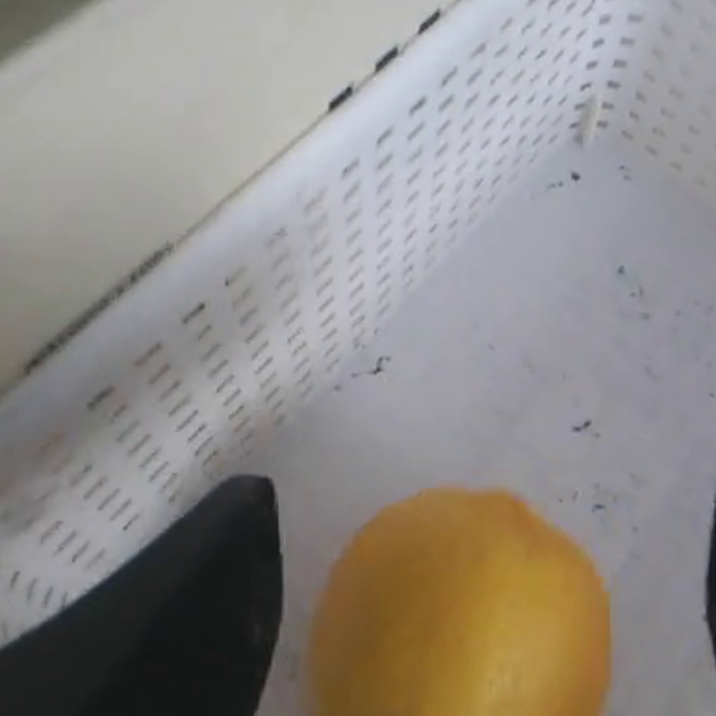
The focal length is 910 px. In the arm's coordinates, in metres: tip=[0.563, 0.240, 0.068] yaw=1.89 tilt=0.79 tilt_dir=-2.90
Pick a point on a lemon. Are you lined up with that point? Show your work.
Lemon: pixel (460, 640)
Where the gripper would land if lowered vertically: (471, 588)
Offset right in the picture ≈ -0.001 m
Offset up in the picture ≈ -0.009 m
Picture right, in the arm's axes = (cos(yaw), sin(yaw)) = (cos(1.89), sin(1.89)) = (-0.314, 0.949)
Picture up, in the arm's axes = (-sin(yaw), cos(yaw)) = (-0.949, -0.314)
Move = offset right × picture right + offset up × picture up = -0.001 × (-0.314, 0.949) + (-0.009) × (-0.949, -0.314) = (0.009, 0.002) m
New position = tip + move = (0.563, 0.240) + (0.009, 0.002) = (0.572, 0.242) m
Length of the move = √(0.009² + 0.002²) = 0.009 m
Lined up (within 0.02 m)? 0.009 < 0.02, so yes
